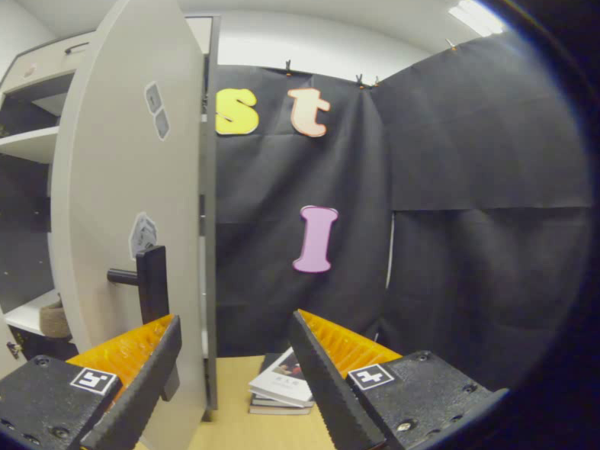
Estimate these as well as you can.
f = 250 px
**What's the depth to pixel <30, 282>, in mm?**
317 millimetres

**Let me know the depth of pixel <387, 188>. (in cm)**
104.7 centimetres

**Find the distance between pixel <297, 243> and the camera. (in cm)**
98.4 centimetres

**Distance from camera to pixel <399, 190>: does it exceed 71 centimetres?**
yes

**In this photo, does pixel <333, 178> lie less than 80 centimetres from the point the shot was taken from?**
no

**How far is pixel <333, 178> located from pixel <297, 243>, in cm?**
34.1 centimetres

